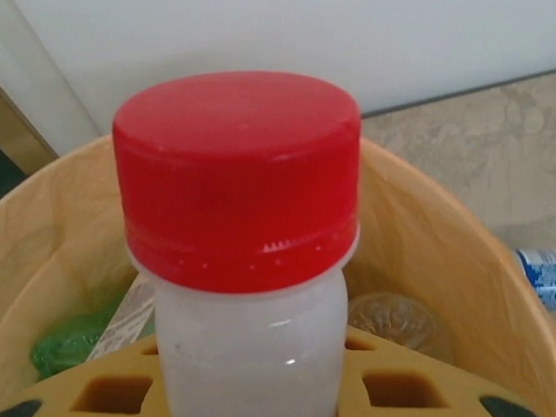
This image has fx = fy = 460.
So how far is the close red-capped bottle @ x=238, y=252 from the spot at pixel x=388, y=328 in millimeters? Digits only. 215
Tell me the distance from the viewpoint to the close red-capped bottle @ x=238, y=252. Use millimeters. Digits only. 50
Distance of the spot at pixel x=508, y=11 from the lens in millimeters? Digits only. 501
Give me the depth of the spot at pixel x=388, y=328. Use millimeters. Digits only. 247
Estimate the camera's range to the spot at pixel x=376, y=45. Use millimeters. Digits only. 503
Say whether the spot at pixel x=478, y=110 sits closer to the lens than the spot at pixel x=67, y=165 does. no
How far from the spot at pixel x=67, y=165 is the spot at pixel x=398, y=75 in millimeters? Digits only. 442
